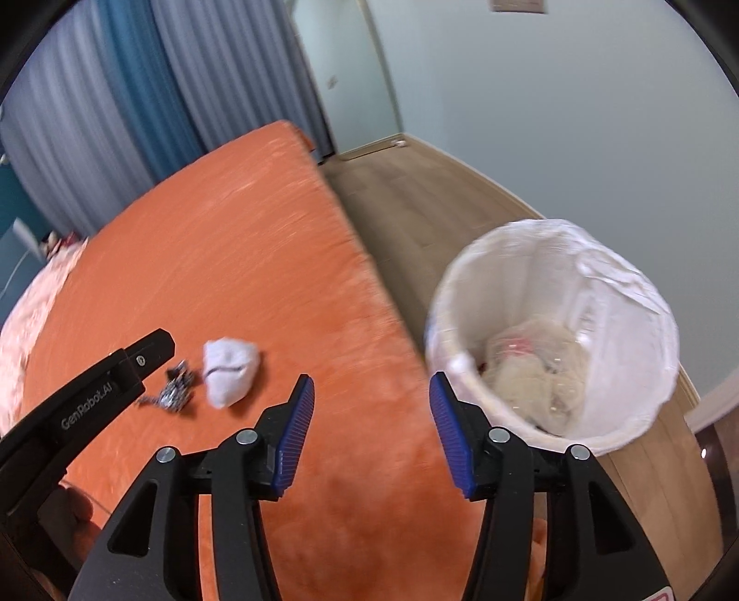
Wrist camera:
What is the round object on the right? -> A lined trash bin
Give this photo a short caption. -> A black two-fingered gripper reaches over a bedroom scene.
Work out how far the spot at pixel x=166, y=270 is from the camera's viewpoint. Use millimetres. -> 466 mm
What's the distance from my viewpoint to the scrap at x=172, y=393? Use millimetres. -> 247 mm
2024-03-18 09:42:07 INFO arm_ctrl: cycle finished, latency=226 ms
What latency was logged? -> The logged latency was 226 ms.
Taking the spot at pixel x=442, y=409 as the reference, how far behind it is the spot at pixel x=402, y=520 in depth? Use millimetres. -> 70 mm
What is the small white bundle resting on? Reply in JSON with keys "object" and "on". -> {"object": "small white bundle", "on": "orange bed"}
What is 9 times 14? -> 9 times 14 is 126.
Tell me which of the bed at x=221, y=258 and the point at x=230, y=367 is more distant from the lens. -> the bed
